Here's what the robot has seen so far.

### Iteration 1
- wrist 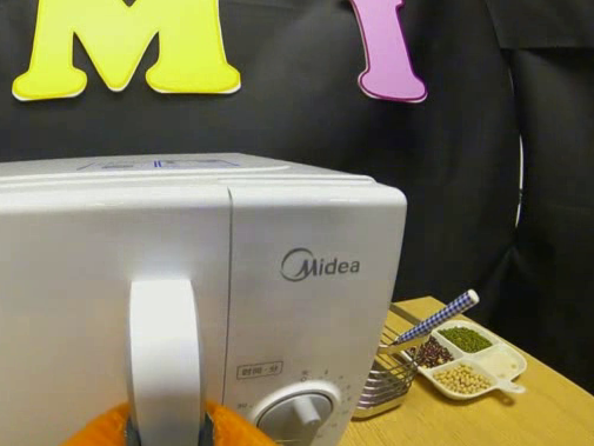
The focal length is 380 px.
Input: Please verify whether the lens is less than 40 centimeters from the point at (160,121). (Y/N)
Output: N.
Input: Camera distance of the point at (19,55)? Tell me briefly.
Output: Depth: 38.6 centimeters.

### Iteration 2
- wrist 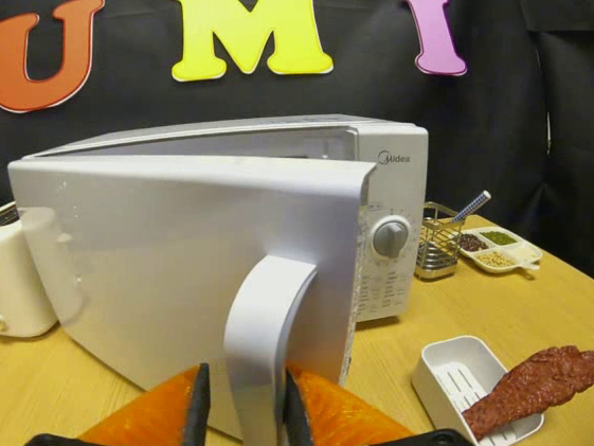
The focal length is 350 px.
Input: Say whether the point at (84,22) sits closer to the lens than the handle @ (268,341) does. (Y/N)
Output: N.
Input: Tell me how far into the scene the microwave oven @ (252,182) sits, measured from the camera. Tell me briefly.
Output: Depth: 11.4 centimeters.
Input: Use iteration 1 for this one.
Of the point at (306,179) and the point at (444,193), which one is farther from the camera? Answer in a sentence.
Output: It would be the point at (444,193).
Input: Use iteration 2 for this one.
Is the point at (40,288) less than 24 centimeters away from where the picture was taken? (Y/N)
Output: N.
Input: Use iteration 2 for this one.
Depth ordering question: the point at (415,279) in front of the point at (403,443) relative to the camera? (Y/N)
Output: N.
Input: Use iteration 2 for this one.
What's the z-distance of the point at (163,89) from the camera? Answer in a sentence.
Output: The depth is 59.7 centimeters.
